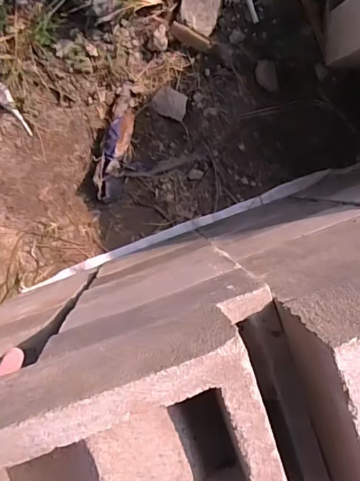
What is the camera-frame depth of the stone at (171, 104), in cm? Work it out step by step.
Edges: (152, 96), (186, 112)
Real size across the line of sight ≈ 7.6 cm
Size in pixels = √((186 - 152)² + (112 - 96)²) = 38 px
Focal length ≈ 440 px
Distance = focal length × real size / size in pixels = 440 × 7.6 / 38 = 88.0 cm
